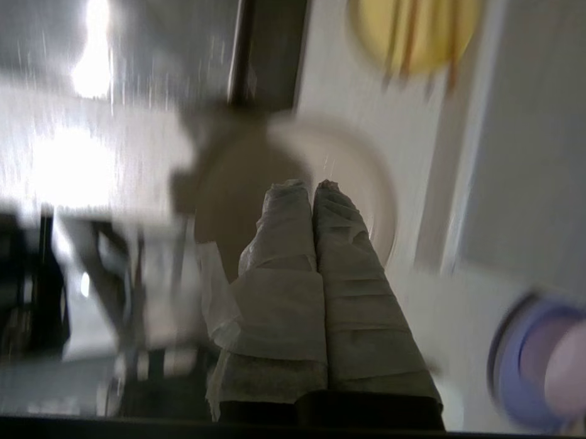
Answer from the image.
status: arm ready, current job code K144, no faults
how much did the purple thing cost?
can't tell that from a photo
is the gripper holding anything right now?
doesn't look like it, the fingers are closed together
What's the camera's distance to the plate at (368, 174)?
I'd say 41.5 centimeters.
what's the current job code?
K144
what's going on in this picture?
a blurry view looking down past two tape-wrapped gripper fingers at a pale counter with a round light-coloured dish, something round and yellow near the top, a purple round item at the lower right and shiny metal on the left.
